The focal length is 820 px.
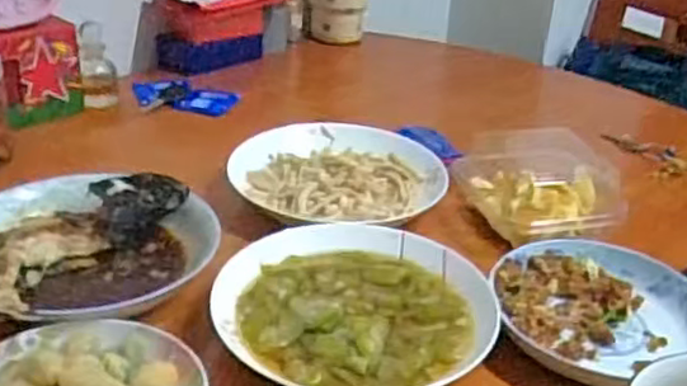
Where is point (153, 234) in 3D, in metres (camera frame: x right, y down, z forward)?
(-0.156, 0.034, 0.682)

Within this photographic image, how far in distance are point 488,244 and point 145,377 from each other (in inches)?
14.41

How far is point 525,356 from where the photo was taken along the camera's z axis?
23.72 inches

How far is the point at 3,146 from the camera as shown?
832 millimetres

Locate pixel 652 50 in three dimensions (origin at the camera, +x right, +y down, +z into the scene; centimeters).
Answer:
(56.9, -26.4, 148.5)

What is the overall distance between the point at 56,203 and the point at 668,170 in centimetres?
65.2

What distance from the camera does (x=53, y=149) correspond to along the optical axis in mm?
916

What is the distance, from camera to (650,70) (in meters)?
1.488

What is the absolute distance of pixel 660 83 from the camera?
4.847 feet

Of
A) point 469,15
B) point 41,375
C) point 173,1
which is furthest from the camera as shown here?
point 469,15

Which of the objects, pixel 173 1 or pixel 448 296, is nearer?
pixel 448 296

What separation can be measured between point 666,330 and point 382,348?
245 mm

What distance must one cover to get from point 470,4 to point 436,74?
0.345m

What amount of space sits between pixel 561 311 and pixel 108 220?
37.1cm

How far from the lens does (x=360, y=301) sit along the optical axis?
2.044 feet

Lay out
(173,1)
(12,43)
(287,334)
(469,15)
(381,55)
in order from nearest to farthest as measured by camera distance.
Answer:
(287,334), (12,43), (173,1), (381,55), (469,15)

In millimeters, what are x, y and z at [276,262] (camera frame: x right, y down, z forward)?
(-54, 56, 666)

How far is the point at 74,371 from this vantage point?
50.8 centimetres

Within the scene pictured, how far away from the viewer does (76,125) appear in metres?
0.951

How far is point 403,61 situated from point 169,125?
453 mm

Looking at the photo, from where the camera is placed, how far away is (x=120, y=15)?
112.0cm

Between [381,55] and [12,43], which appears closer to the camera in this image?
[12,43]

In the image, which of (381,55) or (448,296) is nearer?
(448,296)
